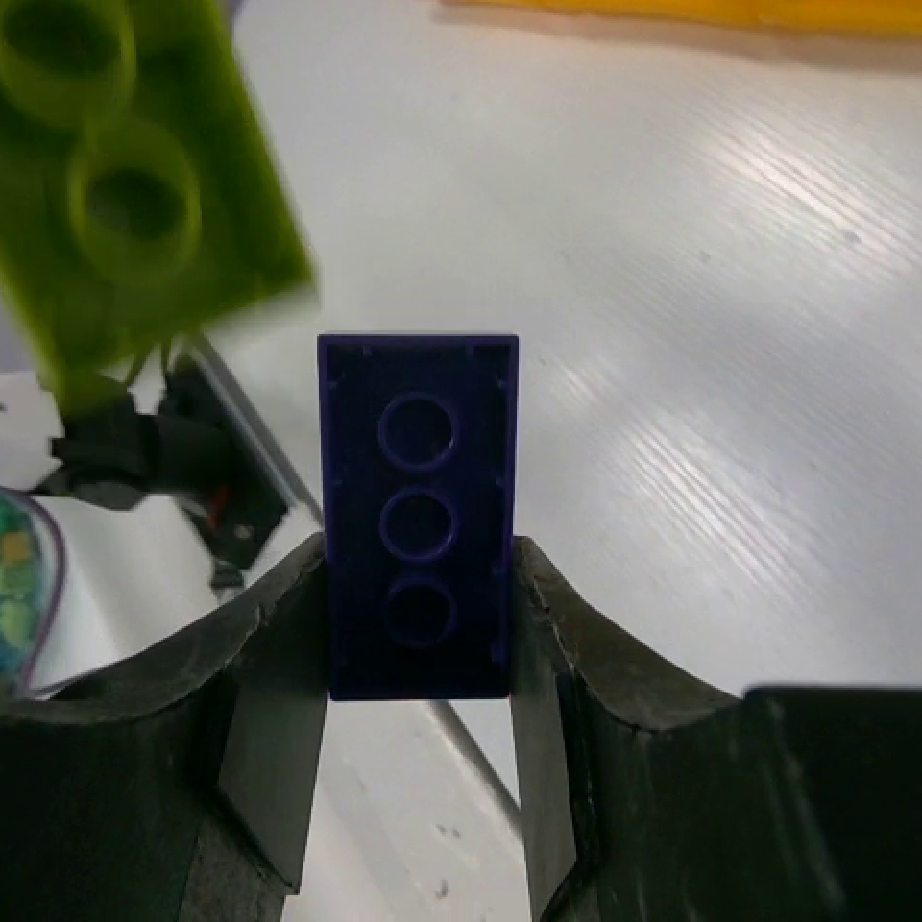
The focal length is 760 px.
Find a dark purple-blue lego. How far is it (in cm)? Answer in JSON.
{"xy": [415, 408], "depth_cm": 12.2}
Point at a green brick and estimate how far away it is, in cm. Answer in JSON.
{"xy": [91, 133], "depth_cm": 7.7}
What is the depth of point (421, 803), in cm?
45.5
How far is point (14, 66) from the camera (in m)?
0.074
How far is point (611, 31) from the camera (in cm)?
38.9
